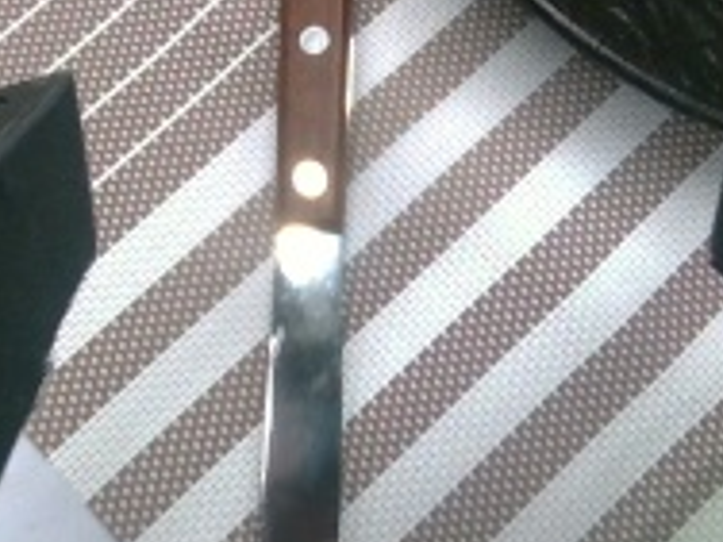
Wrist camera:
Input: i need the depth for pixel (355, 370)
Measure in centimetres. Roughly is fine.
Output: About 16 centimetres from the camera.
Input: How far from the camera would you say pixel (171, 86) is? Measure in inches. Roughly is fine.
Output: I'd estimate 7 inches.
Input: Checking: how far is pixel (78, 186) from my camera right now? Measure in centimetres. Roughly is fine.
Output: Maybe 10 centimetres.
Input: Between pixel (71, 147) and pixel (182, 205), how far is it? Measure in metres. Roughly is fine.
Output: The distance is about 0.07 metres.
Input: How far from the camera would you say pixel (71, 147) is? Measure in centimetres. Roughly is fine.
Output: About 10 centimetres.
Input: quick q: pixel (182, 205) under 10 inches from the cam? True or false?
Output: True
